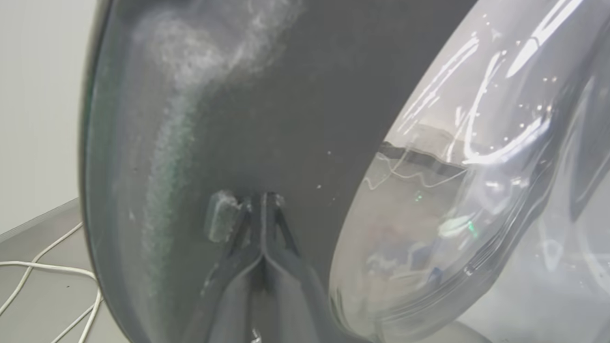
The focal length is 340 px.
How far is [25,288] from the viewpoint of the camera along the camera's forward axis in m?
0.634

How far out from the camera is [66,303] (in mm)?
621

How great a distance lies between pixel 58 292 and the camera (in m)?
0.639

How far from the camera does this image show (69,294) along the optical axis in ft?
2.089

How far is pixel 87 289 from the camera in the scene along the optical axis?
65.2 cm

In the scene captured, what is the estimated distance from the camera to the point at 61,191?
68.0cm
